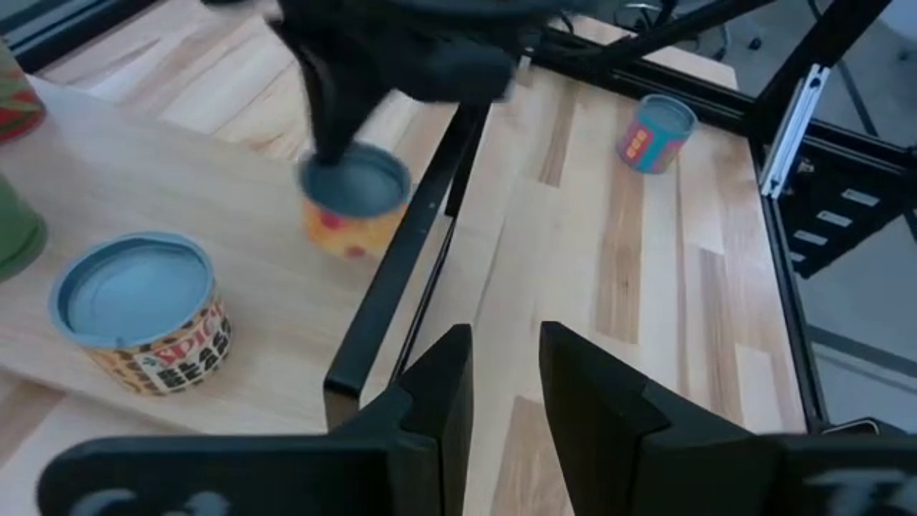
the pepper-print can near (135,306) how wide
Answer in centimetres. -> Somewhere near 8.2 cm.
So how far away from us is the pepper-print can near (135,306) in this picture in centimetres? -> About 21.6 cm.
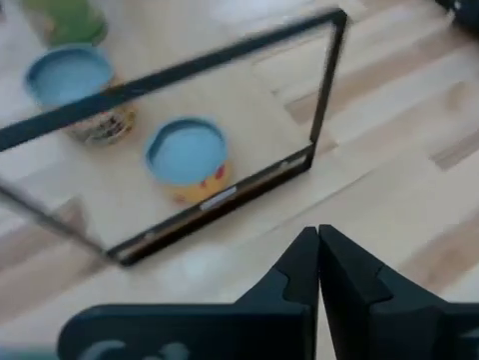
the can near (187,149) how wide
Answer in centimetres. -> Somewhere near 6.3 cm.
So how far away from us is the can near (187,149) in this picture in centimetres? -> About 26.5 cm.
